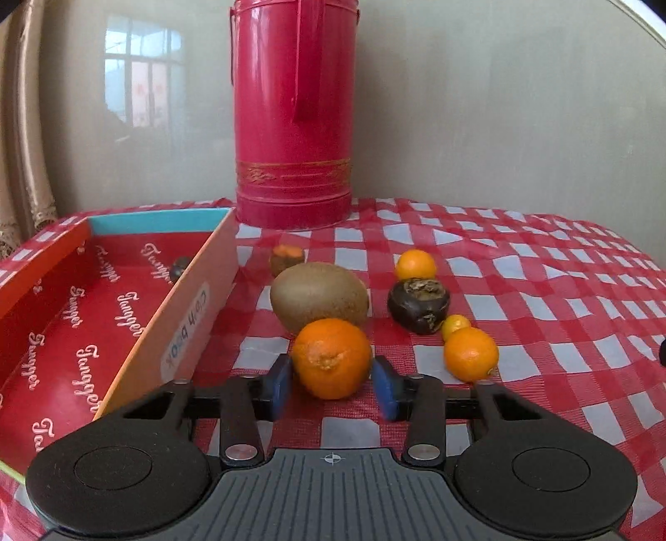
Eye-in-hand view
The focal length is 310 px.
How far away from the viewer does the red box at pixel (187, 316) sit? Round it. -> 16 centimeters.
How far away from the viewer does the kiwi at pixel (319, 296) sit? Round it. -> 17 centimeters.
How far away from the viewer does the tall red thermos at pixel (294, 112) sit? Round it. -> 27 centimeters.
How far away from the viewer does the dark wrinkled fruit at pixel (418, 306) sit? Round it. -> 20 centimeters.
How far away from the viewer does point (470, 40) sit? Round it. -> 33 centimeters.
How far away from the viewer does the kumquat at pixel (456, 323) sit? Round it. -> 19 centimeters.
